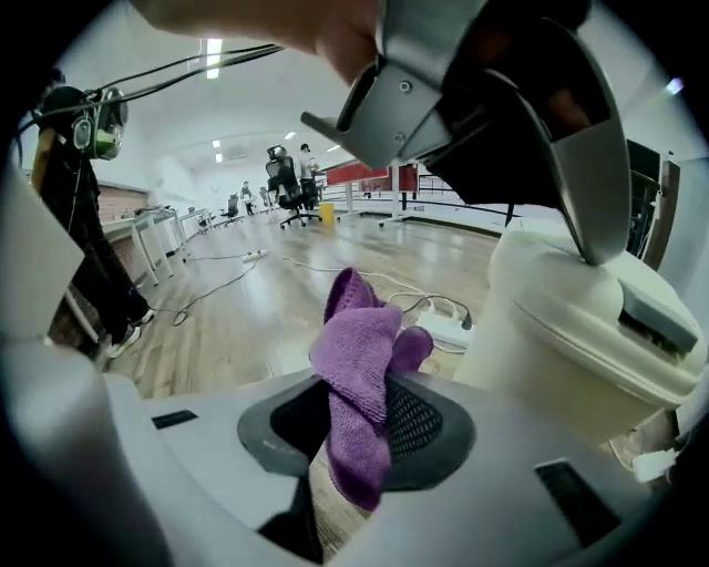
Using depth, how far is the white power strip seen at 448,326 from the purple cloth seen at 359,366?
51.8 cm or so.
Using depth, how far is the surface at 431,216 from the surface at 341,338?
233.4 cm or so.
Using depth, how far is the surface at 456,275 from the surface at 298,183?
249.9 cm or so.
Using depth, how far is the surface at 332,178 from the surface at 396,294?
212.3 cm or so.
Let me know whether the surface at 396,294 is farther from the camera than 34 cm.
yes
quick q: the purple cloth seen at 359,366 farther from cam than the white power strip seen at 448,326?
no
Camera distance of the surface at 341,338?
8.5 cm or so.
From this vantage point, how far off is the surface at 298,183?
It's 222.0 cm away.
